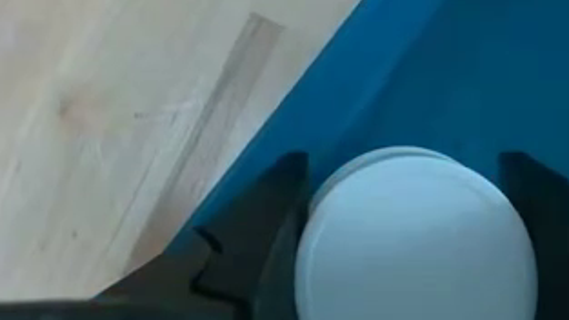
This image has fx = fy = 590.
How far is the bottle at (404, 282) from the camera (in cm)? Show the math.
Actual size ≈ 3.2 cm
Endpoints: (295, 276), (535, 291)
Size in the image = √((535 − 295)² + (291 − 276)²) = 240 px
Distance from the camera = focal length × actual size ÷ size in the image = 590 × 3.2 ÷ 240 = 7.9 cm
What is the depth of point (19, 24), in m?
0.169
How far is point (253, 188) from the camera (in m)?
0.090
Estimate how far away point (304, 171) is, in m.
0.098
